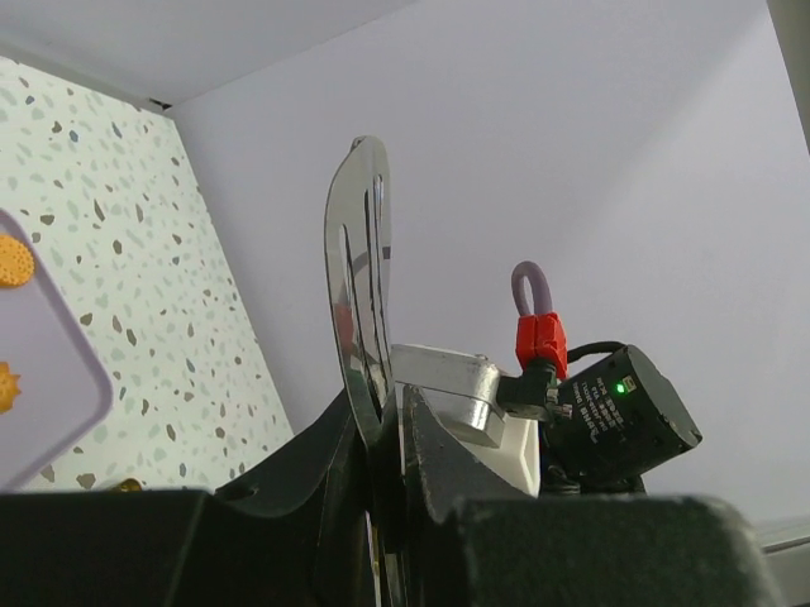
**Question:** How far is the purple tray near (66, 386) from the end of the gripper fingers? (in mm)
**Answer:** I'd put it at 437 millimetres.

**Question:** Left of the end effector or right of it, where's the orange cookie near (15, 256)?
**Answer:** Should be left.

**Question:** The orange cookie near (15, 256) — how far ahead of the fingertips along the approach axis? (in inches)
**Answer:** Looks like 9.5 inches.

